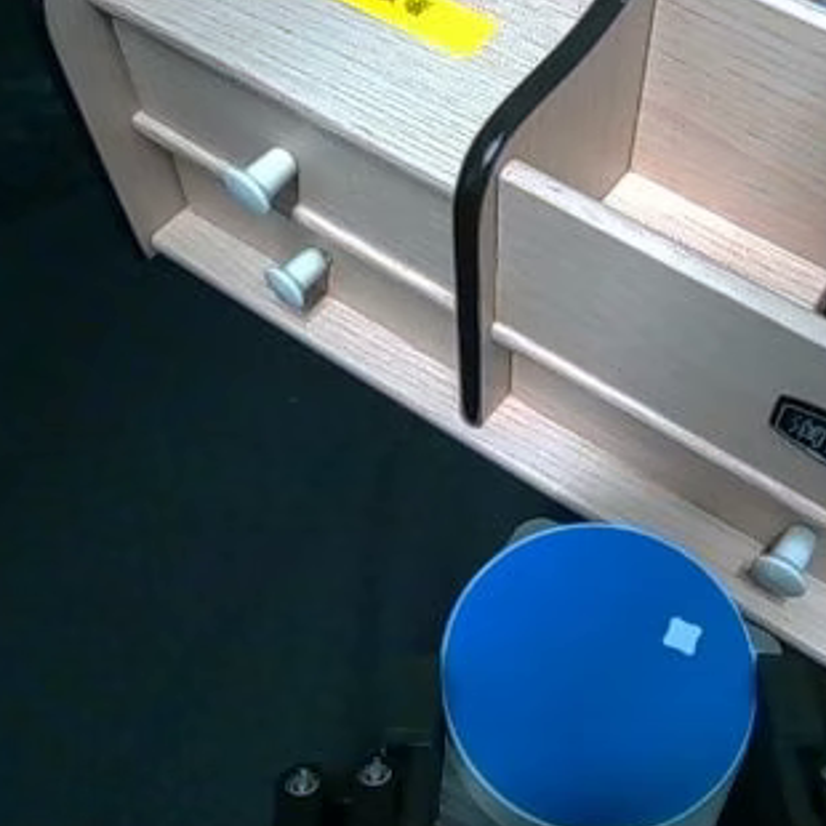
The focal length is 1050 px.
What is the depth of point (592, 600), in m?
0.162
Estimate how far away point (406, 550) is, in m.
0.243
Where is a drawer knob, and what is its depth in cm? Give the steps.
Location: (779, 571)
Opposite edges: (768, 587), (813, 542)
Size in pixels = √((813 - 768)² + (587 - 542)²) = 64 px
Actual size ≈ 1.4 cm
Distance = focal length · actual size / size in pixels = 1050 · 1.4 / 64 = 23.0 cm
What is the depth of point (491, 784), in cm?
15.1
